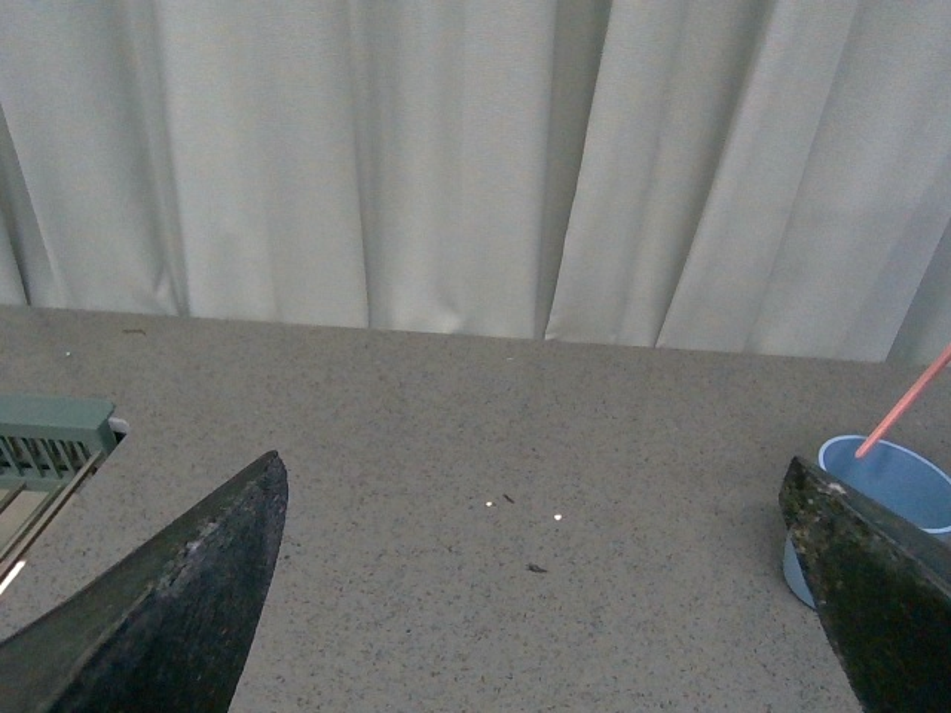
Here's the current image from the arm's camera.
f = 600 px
gripper has to go left to reach the cup?
(1) Yes
(2) No
=> (2)
How far ahead of the fingertips is the cup, measured along the gripper's pointing direction?
(1) 8.4 cm
(2) 13.4 cm
(3) 21.5 cm
(4) 34.5 cm
=> (3)
